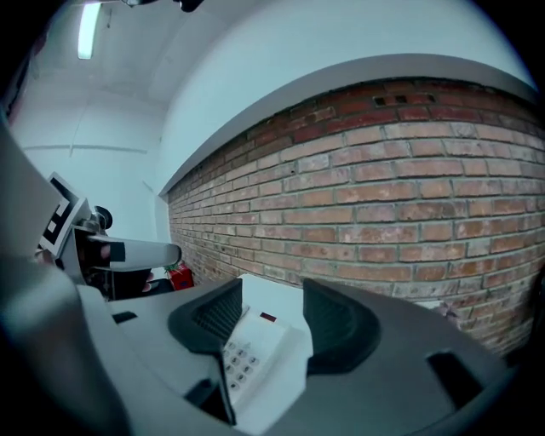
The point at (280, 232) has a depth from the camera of 18.9 inches.
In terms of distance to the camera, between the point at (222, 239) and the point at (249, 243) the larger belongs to the point at (222, 239).
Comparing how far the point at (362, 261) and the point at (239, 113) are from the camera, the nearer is the point at (362, 261).
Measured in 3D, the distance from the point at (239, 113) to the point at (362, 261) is 25.2 inches.
